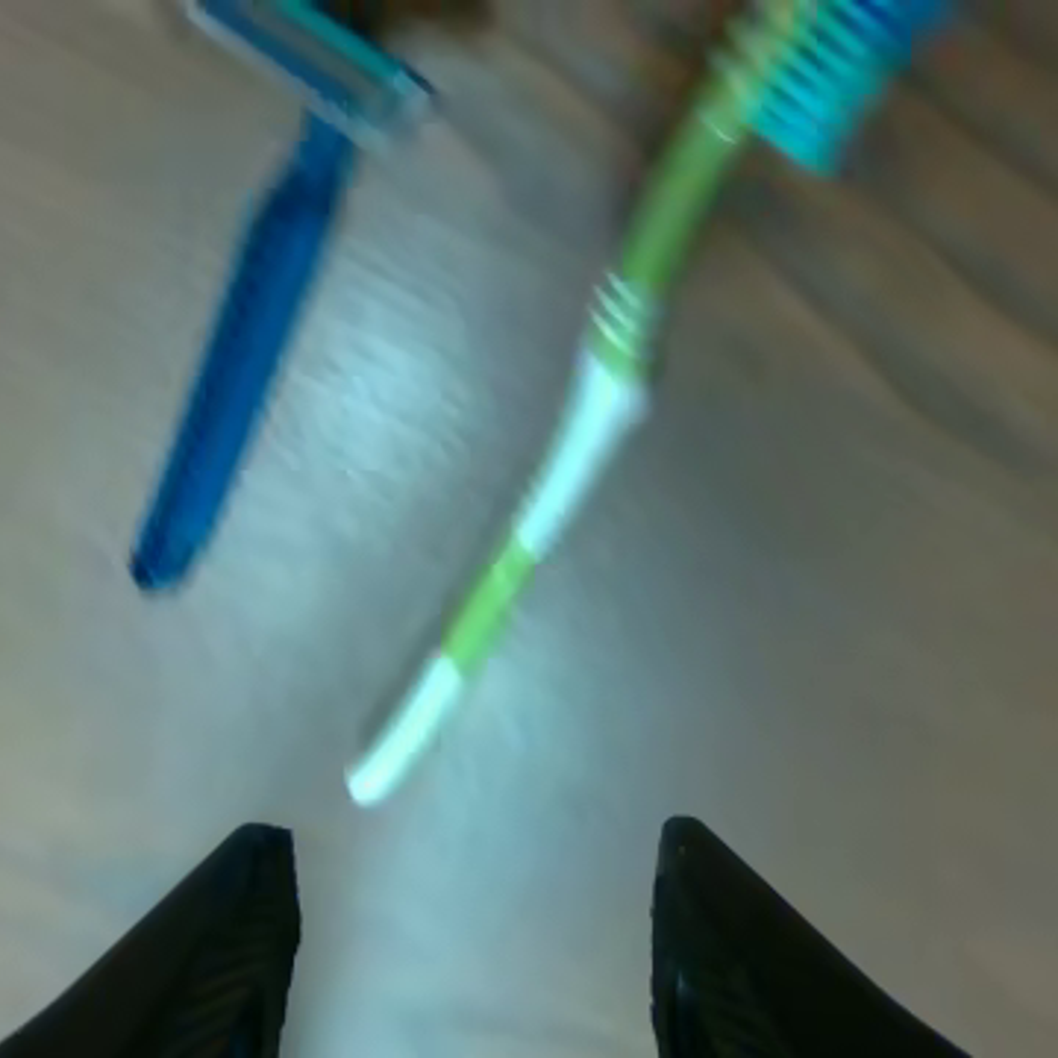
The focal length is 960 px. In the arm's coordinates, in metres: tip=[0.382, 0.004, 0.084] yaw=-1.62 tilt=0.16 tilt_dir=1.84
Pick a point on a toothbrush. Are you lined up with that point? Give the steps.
Toothbrush: at (562, 504)
Spot straight below the gripper: (523, 471)
Gap right in the picture: about 0.008 m
Gap up in the picture: about -0.001 m
Picture right, in the arm's axes = (cos(yaw), sin(yaw)) = (cos(-1.62), sin(-1.62)) = (-0.049, -0.999)
Picture up, in the arm's axes = (-sin(yaw), cos(yaw)) = (0.999, -0.049)
Move = gap right * picture right + gap up * picture up = 0.008 * (-0.049, -0.999) + (-0.001) * (0.999, -0.049) = (-0.001, -0.008) m
Goal = tip + move = (0.382, 0.004) + (-0.001, -0.008) = (0.381, -0.004) m
Length of the move = sqrt((-0.001)^2 + (-0.008)^2) = 0.008 m
Lined up (within 0.02 m)? 0.008 < 0.02, so yes
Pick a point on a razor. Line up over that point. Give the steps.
Razor: at (248, 351)
Spot straight below the gripper: (523, 471)
Gap right in the picture: about -0.050 m
Gap up in the picture: about 0.021 m
Picture right, in the arm's axes = (cos(yaw), sin(yaw)) = (cos(-1.62), sin(-1.62)) = (-0.049, -0.999)
Picture up, in the arm's axes = (-sin(yaw), cos(yaw)) = (0.999, -0.049)
Move = gap right * picture right + gap up * picture up = -0.050 * (-0.049, -0.999) + 0.021 * (0.999, -0.049) = (0.023, 0.049) m
Goal = tip + move = (0.382, 0.004) + (0.023, 0.049) = (0.405, 0.053) m
Length of the move = sqrt(0.023^2 + 0.049^2) = 0.054 m
Lined up already (within 0.02 m)? 0.054 >= 0.02, so no
